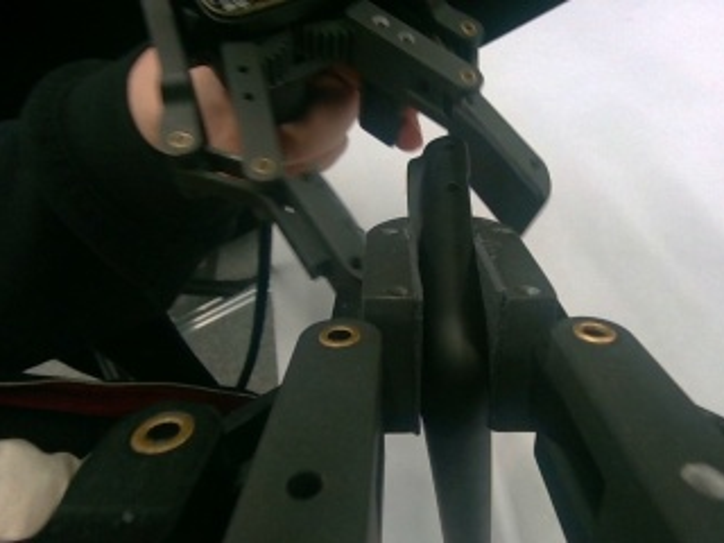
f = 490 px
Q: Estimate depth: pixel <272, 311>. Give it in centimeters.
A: Its depth is about 39.2 centimeters.
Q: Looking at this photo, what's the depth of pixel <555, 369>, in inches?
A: I'd estimate 2.7 inches.
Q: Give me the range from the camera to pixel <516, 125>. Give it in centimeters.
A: 38.4 centimeters or so.
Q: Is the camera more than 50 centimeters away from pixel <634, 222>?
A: No
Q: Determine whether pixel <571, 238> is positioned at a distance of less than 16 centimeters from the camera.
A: No
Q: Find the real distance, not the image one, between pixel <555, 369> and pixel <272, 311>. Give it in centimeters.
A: Around 33.7 centimeters.
